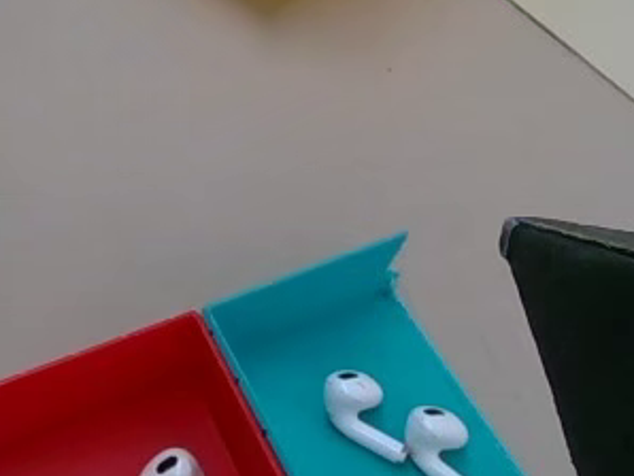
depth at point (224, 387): 22.5 cm
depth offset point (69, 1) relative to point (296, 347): 8.6 cm
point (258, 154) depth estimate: 31.3 cm
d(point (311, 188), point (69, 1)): 14.0 cm
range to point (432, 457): 24.4 cm
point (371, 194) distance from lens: 31.0 cm
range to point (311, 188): 30.7 cm
